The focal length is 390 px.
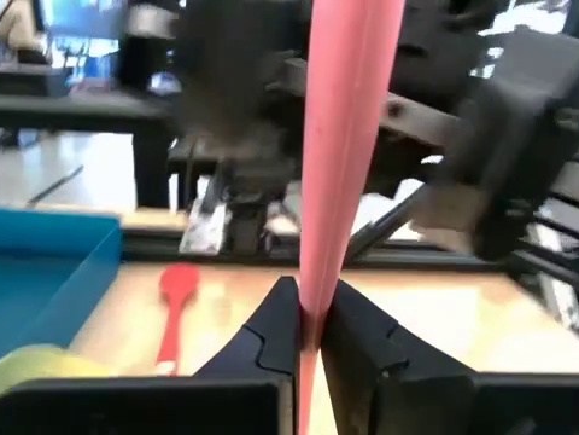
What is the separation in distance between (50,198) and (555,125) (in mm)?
2702

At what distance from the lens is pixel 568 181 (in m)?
0.122

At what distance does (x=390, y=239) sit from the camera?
59.5 cm

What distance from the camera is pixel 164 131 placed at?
0.795m

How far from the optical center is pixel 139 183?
82.6 centimetres

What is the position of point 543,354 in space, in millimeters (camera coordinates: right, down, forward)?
(253, 137, 401)

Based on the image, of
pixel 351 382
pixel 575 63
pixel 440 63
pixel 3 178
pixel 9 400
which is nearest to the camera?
pixel 9 400

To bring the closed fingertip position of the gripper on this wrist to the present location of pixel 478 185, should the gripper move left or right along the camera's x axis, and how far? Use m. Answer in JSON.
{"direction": "right", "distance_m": 0.049}

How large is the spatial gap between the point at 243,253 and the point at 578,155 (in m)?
0.424

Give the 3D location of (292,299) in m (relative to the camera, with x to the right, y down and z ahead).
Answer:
(0.001, 0.018, 0.088)

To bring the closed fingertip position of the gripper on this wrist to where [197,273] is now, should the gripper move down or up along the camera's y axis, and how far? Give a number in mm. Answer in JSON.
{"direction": "down", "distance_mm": 47}

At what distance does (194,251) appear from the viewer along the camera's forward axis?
0.500 metres

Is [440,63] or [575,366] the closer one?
[440,63]

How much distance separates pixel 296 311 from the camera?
8.3cm

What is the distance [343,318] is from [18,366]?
0.838 feet

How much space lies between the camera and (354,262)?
0.536 metres

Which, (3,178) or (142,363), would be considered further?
(3,178)

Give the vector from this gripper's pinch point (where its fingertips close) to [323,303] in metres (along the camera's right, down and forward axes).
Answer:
(0.004, -0.002, -0.026)

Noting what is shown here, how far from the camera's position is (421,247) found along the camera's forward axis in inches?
23.17

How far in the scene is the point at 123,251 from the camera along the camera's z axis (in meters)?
0.492

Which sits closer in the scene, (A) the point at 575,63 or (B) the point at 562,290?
(A) the point at 575,63

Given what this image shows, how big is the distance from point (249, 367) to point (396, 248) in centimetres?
54.0

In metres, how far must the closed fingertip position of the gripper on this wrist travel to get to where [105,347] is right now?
0.308

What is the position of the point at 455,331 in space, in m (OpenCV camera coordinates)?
(0.176, 0.122, 0.424)

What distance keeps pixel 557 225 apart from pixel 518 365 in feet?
1.038

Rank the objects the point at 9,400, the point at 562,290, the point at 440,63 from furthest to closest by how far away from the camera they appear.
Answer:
the point at 562,290 → the point at 440,63 → the point at 9,400

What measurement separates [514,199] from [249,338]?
8.6cm
